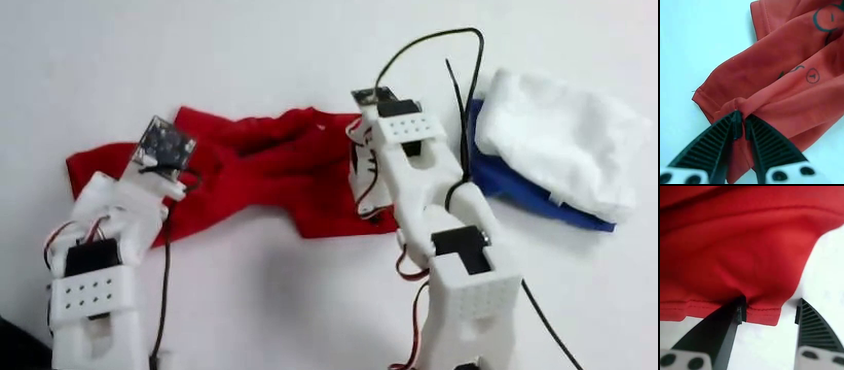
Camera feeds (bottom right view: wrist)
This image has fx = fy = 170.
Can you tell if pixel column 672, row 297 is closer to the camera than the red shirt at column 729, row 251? No.
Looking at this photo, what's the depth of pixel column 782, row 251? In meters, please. Its depth is about 0.090 m.
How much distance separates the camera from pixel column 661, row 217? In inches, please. About 3.4 in.
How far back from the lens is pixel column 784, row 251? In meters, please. Roughly 0.090 m from the viewpoint.
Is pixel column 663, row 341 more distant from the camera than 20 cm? No.
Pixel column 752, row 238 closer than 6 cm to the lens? No.
